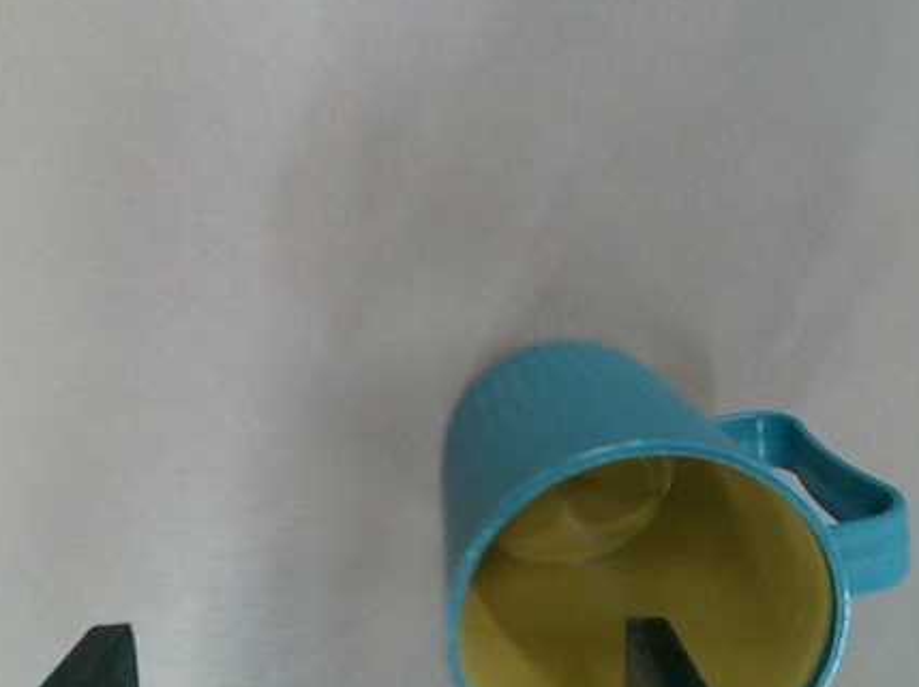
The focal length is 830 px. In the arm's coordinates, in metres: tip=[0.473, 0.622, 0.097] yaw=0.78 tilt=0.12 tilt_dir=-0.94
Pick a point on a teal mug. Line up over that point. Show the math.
Teal mug: pixel (603, 437)
Spot straight below the gripper: (403, 452)
Offset right in the image ≈ 0.047 m
Offset up in the image ≈ 0.033 m
Image right, in the arm's axes = (cos(yaw), sin(yaw)) = (cos(0.78), sin(0.78)) = (0.711, 0.703)
Image up, in the arm's axes = (-sin(yaw), cos(yaw)) = (-0.703, 0.711)
Move = offset right × image right + offset up × image up = 0.047 × (0.711, 0.703) + 0.033 × (-0.703, 0.711) = (0.010, 0.057) m
New position = tip + move = (0.473, 0.622) + (0.010, 0.057) = (0.483, 0.679) m
Distance to move = √(0.010² + 0.057²) = 0.058 m
Lined up before the move (within 0.02 m)? 0.058 ≥ 0.02, so no
